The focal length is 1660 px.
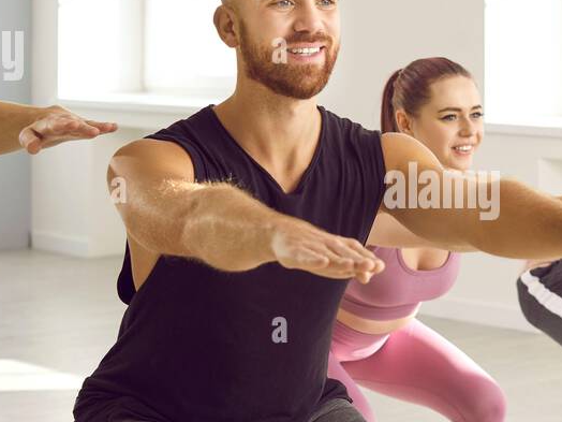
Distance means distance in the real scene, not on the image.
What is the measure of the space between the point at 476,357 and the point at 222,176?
12.5ft

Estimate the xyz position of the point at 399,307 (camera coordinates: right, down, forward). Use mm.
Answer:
(225, 184, 3158)

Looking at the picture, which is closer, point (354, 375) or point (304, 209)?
point (304, 209)

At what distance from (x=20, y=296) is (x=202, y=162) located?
532cm

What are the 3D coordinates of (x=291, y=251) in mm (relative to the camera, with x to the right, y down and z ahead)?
(11, 45, 1827)

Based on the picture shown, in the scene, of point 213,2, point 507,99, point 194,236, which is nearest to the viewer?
point 194,236

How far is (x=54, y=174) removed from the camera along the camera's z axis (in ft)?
29.8

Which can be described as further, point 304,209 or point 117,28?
point 117,28

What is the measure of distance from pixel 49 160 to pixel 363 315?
6.15 metres

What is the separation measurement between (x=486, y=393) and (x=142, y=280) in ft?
3.81

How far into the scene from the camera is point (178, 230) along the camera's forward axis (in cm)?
208

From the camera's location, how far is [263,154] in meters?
2.33

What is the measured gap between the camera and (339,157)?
2372 millimetres

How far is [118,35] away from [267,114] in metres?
6.99

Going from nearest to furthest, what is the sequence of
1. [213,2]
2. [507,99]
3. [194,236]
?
1. [194,236]
2. [507,99]
3. [213,2]

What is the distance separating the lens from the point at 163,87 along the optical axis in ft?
30.2

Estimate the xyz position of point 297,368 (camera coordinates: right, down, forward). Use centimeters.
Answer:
(2, 22, 230)

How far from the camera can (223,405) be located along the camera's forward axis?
88.6 inches

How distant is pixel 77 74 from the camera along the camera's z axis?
9.07m

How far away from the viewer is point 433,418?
4903mm

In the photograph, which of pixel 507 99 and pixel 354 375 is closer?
pixel 354 375

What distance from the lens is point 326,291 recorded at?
2306 millimetres

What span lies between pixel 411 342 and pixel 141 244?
116 cm
